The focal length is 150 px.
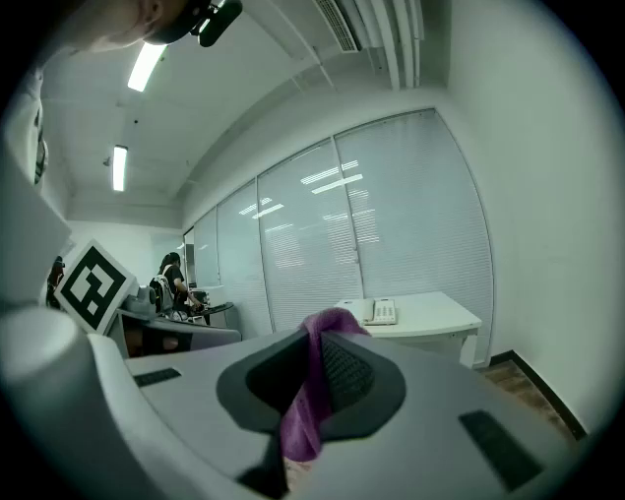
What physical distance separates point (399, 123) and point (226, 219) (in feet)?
8.652

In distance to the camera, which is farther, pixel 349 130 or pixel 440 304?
pixel 349 130

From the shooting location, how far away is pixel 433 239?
95.0 cm

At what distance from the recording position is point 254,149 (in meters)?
1.990

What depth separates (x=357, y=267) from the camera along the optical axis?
1.218 meters

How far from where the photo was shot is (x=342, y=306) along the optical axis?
1.040 meters

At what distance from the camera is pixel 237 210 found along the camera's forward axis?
2.103 metres

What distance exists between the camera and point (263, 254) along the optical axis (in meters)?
1.784

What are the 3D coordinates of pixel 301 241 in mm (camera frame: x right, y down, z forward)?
(-111, -86, 1517)

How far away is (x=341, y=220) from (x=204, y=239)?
9.257 ft

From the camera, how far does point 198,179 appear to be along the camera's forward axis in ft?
10.005

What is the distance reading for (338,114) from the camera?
1.325 m

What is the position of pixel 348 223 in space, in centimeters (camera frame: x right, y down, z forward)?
(32.2, -23.1, 128.3)

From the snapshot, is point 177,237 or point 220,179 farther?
point 177,237

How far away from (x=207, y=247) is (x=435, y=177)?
3.520 metres

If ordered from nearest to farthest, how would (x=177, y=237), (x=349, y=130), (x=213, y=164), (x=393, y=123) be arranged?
(x=393, y=123) < (x=349, y=130) < (x=213, y=164) < (x=177, y=237)

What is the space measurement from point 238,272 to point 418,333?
2.154 metres
